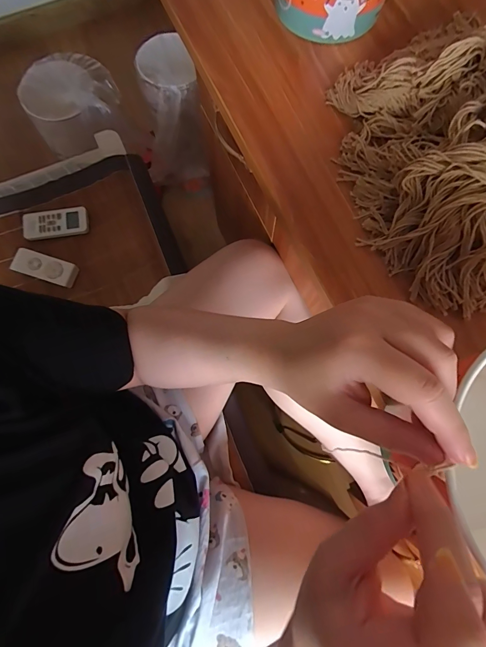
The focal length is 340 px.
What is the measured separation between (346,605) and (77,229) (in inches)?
28.20

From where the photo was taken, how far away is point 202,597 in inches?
16.74

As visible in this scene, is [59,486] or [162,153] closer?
[59,486]

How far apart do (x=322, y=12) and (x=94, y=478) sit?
0.53m

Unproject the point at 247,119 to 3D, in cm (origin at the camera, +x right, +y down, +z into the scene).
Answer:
(0.5, -23.0, 38.3)

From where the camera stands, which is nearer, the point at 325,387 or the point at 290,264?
the point at 325,387

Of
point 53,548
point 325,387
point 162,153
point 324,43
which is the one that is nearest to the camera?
point 325,387

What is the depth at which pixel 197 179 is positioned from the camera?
100.5 centimetres

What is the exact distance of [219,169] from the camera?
94.9 centimetres

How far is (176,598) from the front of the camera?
0.41 meters

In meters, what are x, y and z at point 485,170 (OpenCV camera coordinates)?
(0.199, -0.126, 0.280)

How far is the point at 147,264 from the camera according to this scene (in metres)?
0.69

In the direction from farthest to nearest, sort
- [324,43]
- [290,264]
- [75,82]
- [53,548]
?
[75,82] > [290,264] > [324,43] > [53,548]

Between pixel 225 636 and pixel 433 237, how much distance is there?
0.53m

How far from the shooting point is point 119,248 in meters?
0.68

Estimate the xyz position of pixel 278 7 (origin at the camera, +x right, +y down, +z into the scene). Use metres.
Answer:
(0.041, -0.368, 0.395)

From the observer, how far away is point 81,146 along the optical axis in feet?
2.58

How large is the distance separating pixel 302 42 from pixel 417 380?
0.43 m

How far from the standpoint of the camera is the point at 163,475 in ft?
1.28

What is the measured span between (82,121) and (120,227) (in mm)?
263

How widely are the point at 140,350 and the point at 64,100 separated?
0.67m

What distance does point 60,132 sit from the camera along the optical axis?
752 mm

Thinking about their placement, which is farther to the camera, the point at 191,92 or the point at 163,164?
the point at 163,164
